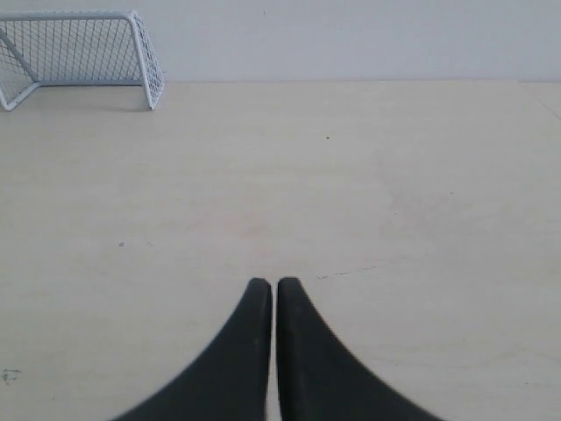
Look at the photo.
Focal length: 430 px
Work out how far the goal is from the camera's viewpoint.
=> Estimated at 0.61 metres.
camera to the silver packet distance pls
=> No silver packet in view, so I can't say.
